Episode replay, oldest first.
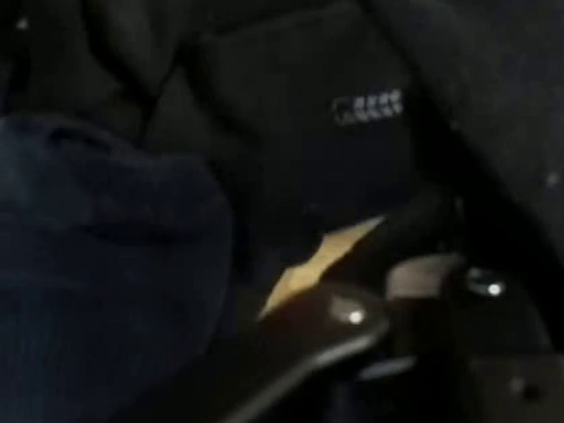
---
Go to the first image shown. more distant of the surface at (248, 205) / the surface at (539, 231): The surface at (248, 205)
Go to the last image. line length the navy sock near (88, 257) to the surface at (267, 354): 155 millimetres
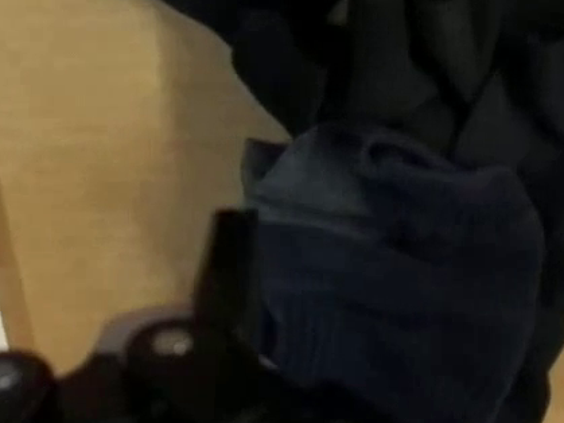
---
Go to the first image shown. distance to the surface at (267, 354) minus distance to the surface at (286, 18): -163 millimetres
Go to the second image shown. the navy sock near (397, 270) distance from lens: 242 millimetres
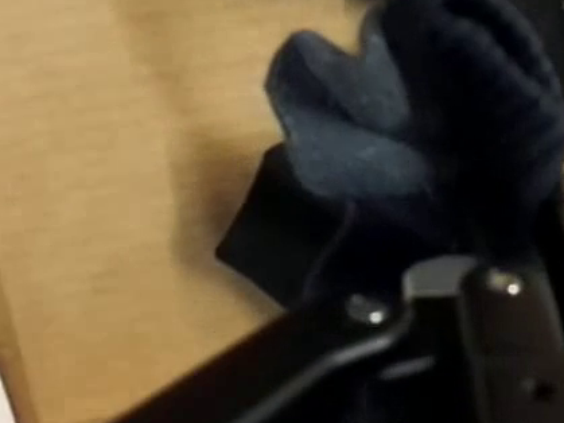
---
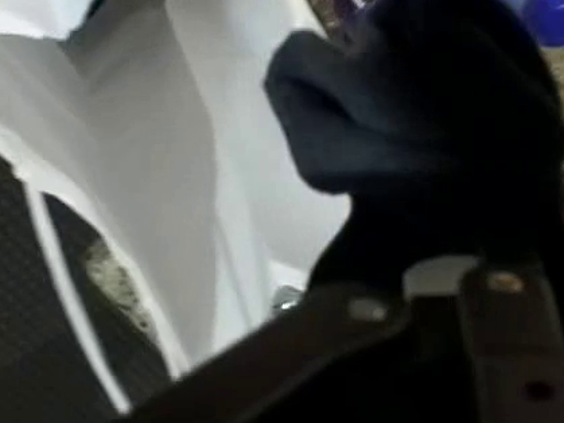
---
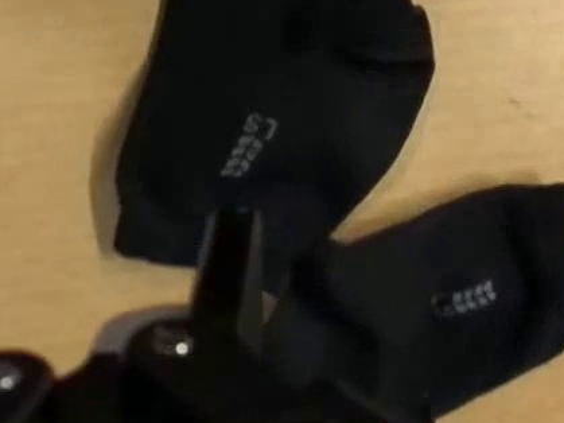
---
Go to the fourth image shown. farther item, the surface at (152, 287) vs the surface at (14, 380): The surface at (14, 380)
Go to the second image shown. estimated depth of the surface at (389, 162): 235 millimetres
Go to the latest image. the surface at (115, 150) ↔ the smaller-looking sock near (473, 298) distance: 134 millimetres
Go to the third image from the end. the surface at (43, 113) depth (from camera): 320 millimetres
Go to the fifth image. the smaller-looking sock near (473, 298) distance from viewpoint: 348 millimetres
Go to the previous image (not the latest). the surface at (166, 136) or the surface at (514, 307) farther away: The surface at (166, 136)
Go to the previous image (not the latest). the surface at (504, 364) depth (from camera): 103 millimetres
